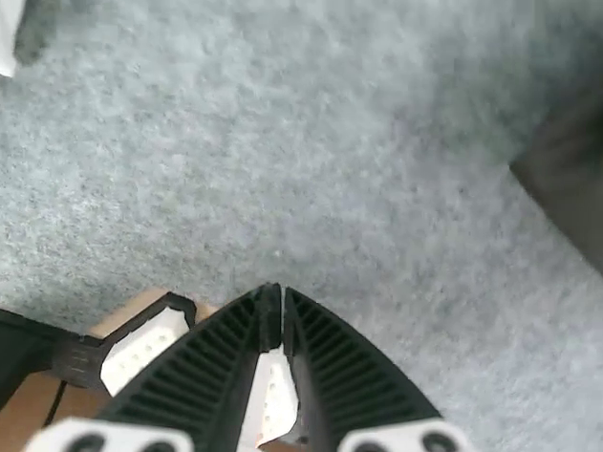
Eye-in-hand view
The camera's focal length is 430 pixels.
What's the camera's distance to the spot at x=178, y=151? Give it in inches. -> It's 7.2 in away.
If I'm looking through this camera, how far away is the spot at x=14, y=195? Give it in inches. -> 7.9 in from the camera.
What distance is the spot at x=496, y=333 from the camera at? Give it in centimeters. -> 21.9 cm or so.
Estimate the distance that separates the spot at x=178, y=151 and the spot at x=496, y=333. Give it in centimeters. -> It's about 17.8 cm.
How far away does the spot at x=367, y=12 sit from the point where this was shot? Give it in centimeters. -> About 14.9 cm from the camera.
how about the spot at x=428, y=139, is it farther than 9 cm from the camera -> Yep.
